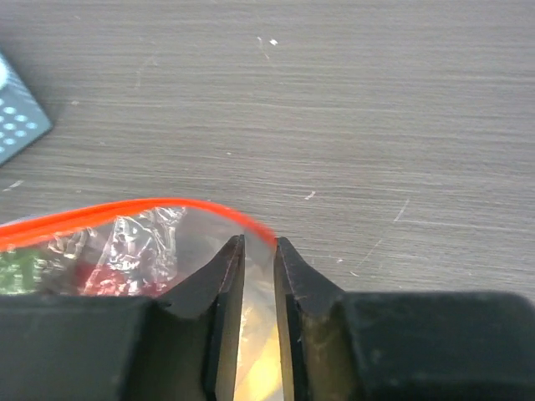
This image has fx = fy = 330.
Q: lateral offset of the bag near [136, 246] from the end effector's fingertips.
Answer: Looks like 0.130 metres to the left.
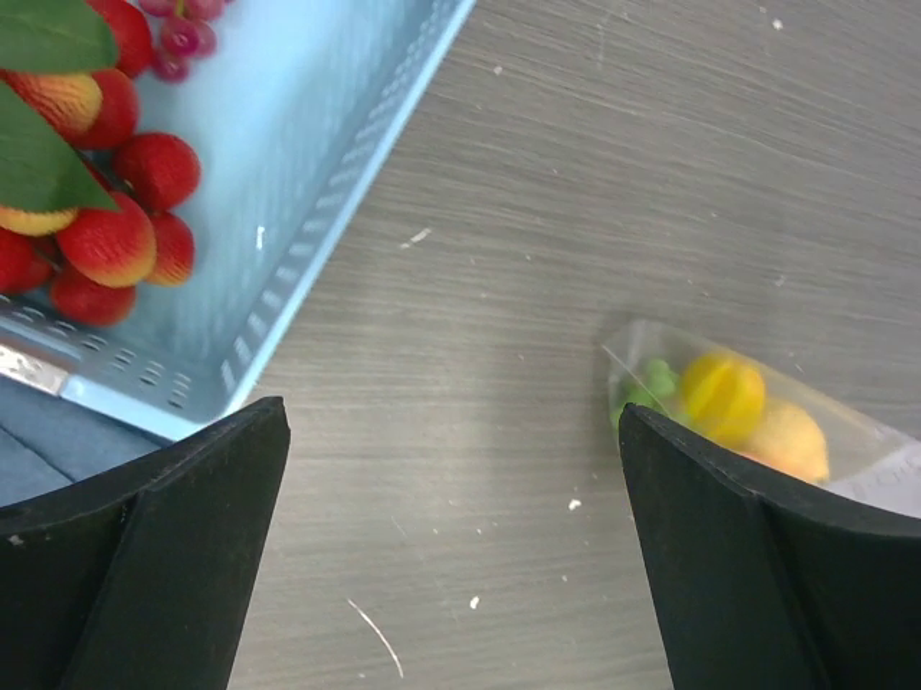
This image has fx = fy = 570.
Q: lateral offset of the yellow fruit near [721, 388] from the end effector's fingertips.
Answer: Looks like 0.193 metres to the right.
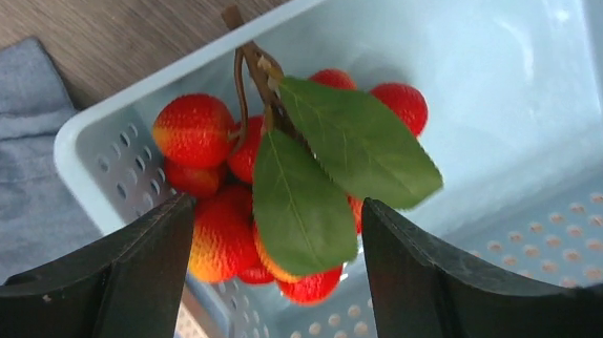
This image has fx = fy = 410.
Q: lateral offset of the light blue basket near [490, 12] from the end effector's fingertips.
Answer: Looks like 0.124 metres to the right.
